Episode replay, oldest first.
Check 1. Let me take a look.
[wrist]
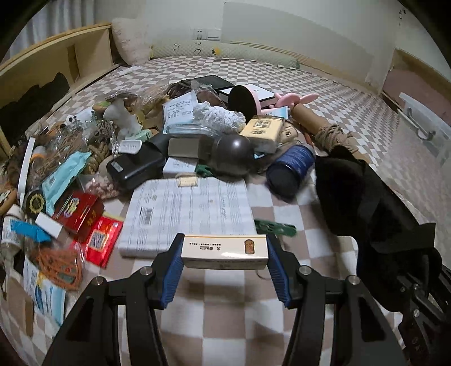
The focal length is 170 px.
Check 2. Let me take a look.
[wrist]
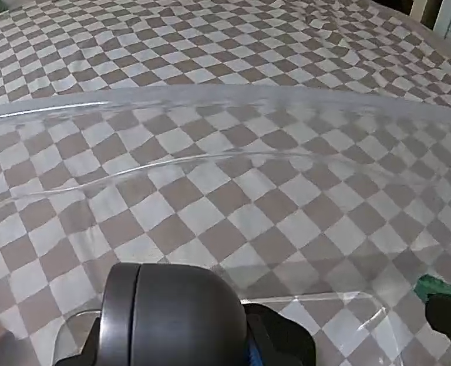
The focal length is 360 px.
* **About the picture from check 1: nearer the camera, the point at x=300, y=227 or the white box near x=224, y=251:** white box near x=224, y=251
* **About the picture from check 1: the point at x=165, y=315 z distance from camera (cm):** 12.7
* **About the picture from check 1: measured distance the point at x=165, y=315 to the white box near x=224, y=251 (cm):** 9.9
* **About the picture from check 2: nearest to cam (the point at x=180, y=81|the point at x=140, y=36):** point at x=180, y=81
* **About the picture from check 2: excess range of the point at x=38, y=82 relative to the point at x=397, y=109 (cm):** 33.6
